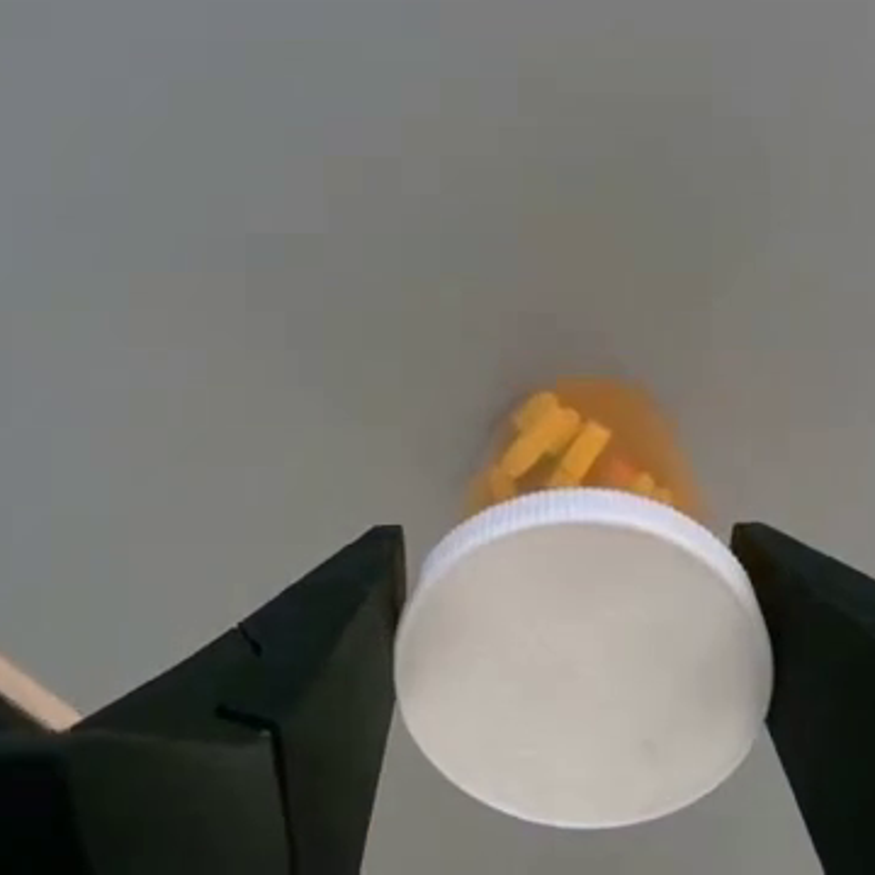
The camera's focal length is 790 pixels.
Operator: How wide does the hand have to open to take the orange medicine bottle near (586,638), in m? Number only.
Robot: 0.042
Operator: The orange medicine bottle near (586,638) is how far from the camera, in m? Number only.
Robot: 0.089
